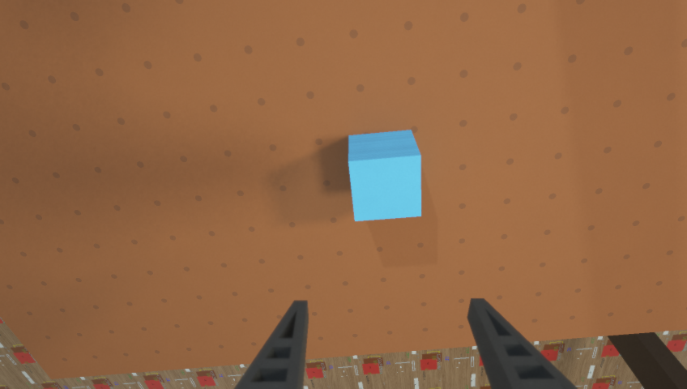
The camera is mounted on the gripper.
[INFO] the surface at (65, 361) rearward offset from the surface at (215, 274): 6cm
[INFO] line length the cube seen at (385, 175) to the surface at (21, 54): 24cm
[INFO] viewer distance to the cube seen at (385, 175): 23cm
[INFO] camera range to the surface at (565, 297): 33cm
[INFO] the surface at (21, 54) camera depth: 24cm
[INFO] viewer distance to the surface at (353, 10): 23cm
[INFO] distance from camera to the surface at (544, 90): 25cm
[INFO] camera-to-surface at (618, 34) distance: 23cm
